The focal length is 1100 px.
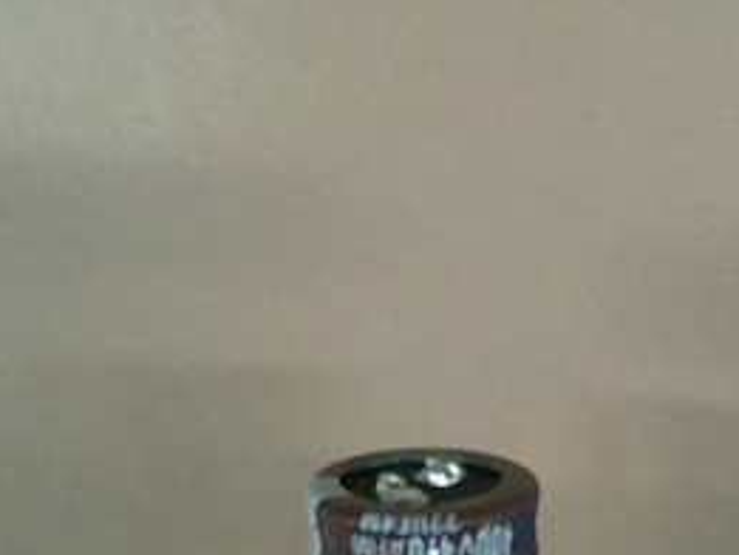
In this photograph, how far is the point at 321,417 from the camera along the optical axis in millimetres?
257

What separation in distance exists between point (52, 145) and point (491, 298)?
106 mm

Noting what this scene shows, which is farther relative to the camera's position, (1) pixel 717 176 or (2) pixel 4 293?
(2) pixel 4 293

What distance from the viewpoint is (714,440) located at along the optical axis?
24.3 centimetres

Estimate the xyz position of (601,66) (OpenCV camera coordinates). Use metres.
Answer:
(0.051, -0.046, 0.237)

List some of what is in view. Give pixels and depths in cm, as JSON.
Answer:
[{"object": "brown table", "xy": [434, 12], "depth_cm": 24.2}]

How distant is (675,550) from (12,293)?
0.164 metres

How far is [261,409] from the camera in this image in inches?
10.18

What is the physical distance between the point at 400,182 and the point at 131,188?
0.202 ft

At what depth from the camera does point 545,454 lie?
24.9 cm

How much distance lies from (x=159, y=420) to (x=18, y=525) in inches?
1.72

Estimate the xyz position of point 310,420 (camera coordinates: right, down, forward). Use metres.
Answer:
(-0.013, 0.033, 0.257)

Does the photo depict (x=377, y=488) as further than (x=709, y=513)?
No

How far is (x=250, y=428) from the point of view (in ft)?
0.851

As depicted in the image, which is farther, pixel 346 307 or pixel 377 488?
pixel 346 307

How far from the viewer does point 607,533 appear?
249 millimetres

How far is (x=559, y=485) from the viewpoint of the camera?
249mm

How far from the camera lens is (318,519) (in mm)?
136
